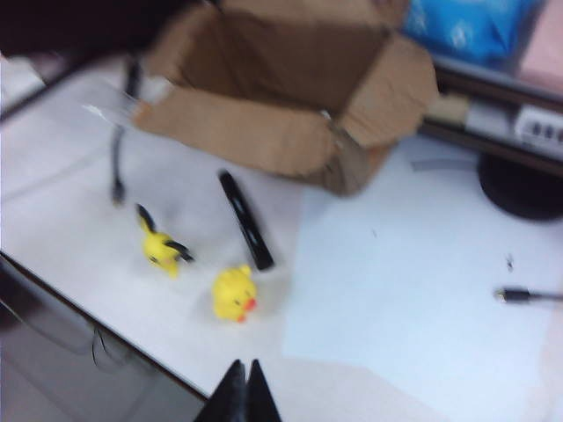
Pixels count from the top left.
Guess how far point x=453, y=103 is from the lens. Reply in plain English.
Answer: The estimated depth of point x=453, y=103 from the camera is 0.429 meters.
Is point x=138, y=127 or point x=365, y=144 the nearer one? Reply in plain English.
Answer: Comparing how far point x=138, y=127 and point x=365, y=144 are from the camera, the nearer is point x=365, y=144.
More than 0.2 meters between the camera and point x=522, y=208?
Answer: yes
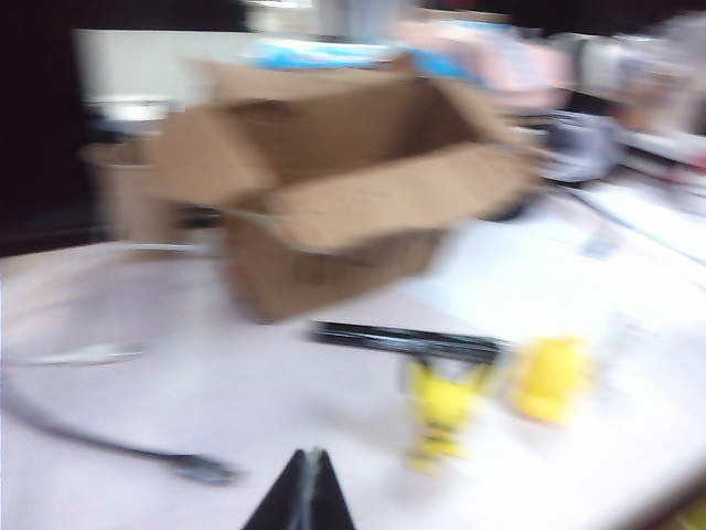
Guess how far point x=131, y=377 is from the lens. Reply in plain English.
Answer: The estimated depth of point x=131, y=377 from the camera is 0.323 meters.
Is point x=501, y=276 or point x=115, y=426 the nearer one? Reply in plain English.
Answer: Comparing how far point x=501, y=276 and point x=115, y=426 are from the camera, the nearer is point x=115, y=426.
More than 0.21 meters between the camera and point x=25, y=419?
Answer: yes
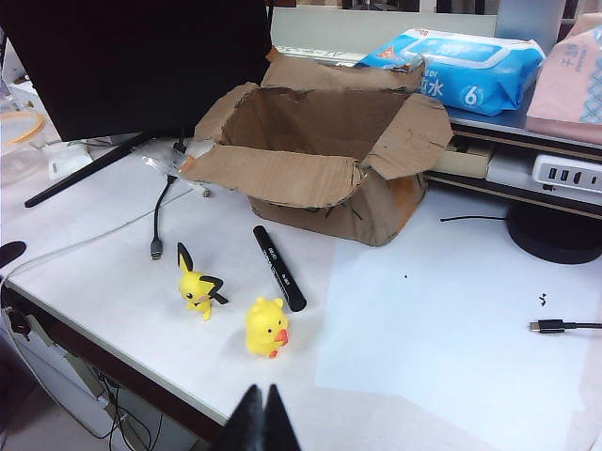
Guess how far point x=280, y=389 is from the lens. Reply in plain English.
Answer: The estimated depth of point x=280, y=389 from the camera is 0.367 meters.
Is point x=245, y=167 or point x=398, y=388 the nearer one? Reply in plain English.
Answer: Comparing how far point x=245, y=167 and point x=398, y=388 are from the camera, the nearer is point x=398, y=388.
More than 2 meters between the camera and point x=79, y=197?
Answer: no
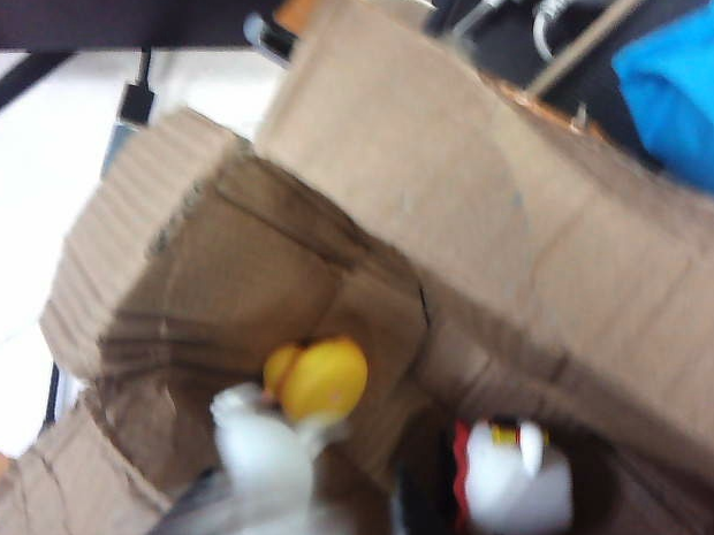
Guess how far point x=365, y=497 is from the lens. Reply in plain English.
Answer: The estimated depth of point x=365, y=497 from the camera is 0.223 meters.
Is point x=569, y=291 or point x=425, y=327 the nearer one? Reply in plain English.
Answer: Comparing how far point x=569, y=291 and point x=425, y=327 are from the camera, the nearer is point x=569, y=291.
More than 0.061 meters between the camera and point x=449, y=247?
Answer: yes
